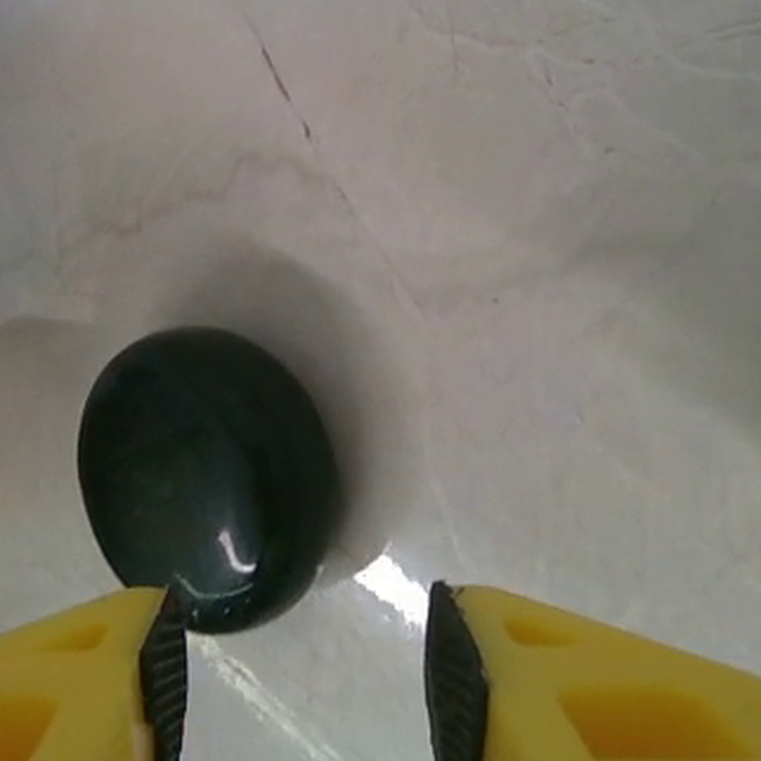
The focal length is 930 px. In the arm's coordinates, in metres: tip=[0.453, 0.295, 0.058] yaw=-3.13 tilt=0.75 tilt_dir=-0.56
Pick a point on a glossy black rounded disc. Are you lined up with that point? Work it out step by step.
Glossy black rounded disc: pixel (209, 469)
Where the gripper would land if lowered vertically: (505, 514)
Gap right in the image ≈ -0.037 m
Gap up in the image ≈ 0.005 m
Image right, in the arm's axes = (cos(yaw), sin(yaw)) = (cos(-3.13), sin(-3.13)) = (-1.000, -0.012)
Image up, in the arm's axes = (-sin(yaw), cos(yaw)) = (0.012, -1.000)
Move = gap right × image right + gap up × image up = -0.037 × (-1.000, -0.012) + 0.005 × (0.012, -1.000) = (0.037, -0.005) m
New position = tip + move = (0.453, 0.295) + (0.037, -0.005) = (0.490, 0.290) m
Length of the move = √(0.037² + (-0.005)²) = 0.037 m
Lined up (within 0.02 m)? 0.037 ≥ 0.02, so no
